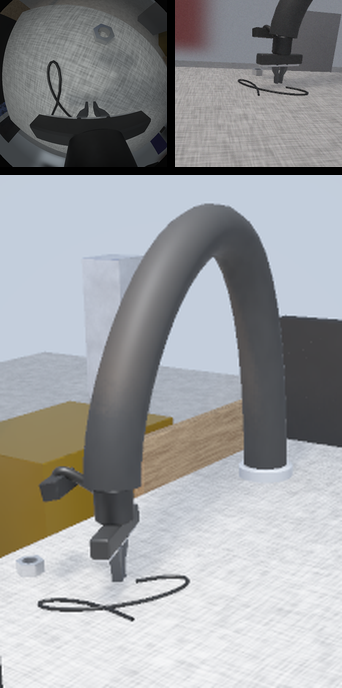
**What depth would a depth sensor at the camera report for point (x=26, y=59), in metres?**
It's about 0.114 m away.

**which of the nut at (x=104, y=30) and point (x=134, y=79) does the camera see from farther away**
I think point (x=134, y=79).

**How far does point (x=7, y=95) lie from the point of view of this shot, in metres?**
That's 0.148 m.

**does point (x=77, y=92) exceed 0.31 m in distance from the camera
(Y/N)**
N

